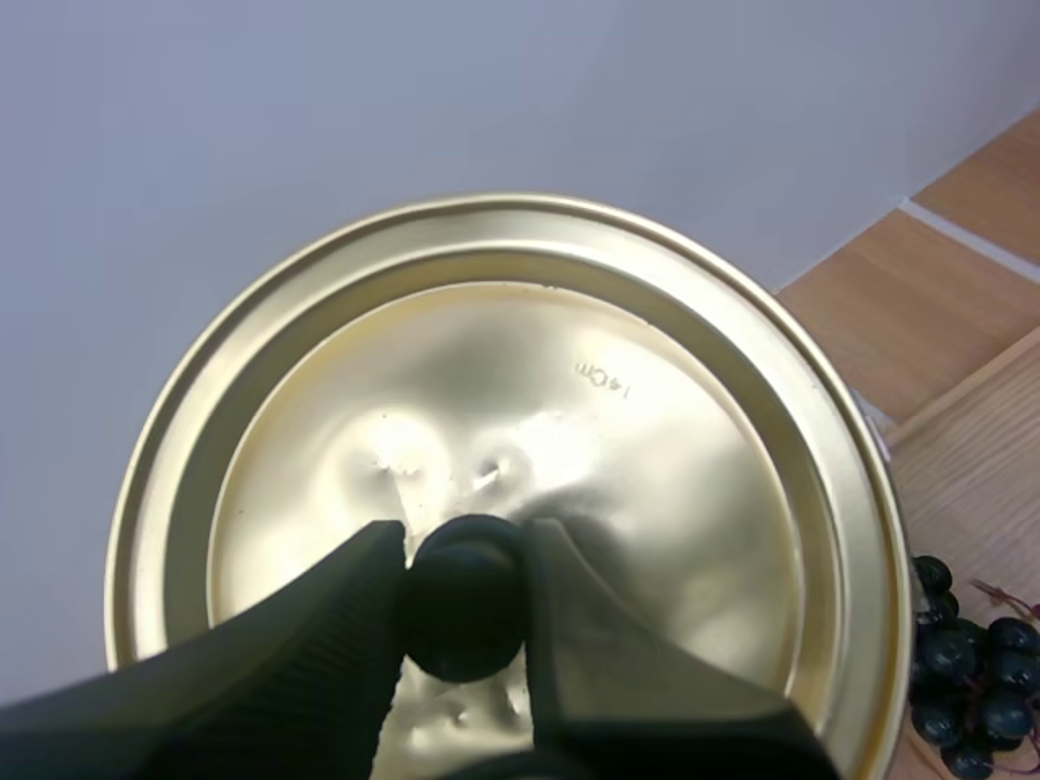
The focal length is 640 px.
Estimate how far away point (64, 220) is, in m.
0.230
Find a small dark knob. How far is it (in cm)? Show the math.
Location: (463, 593)
Edges: (463, 517), (463, 683)
Apparent size = 683 - 517 = 166 px
Actual size ≈ 3.1 cm
Distance = focal length · actual size / apparent size = 640 · 3.1 / 166 = 12.0 cm
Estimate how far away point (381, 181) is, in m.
0.284
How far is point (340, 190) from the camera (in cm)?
27.7
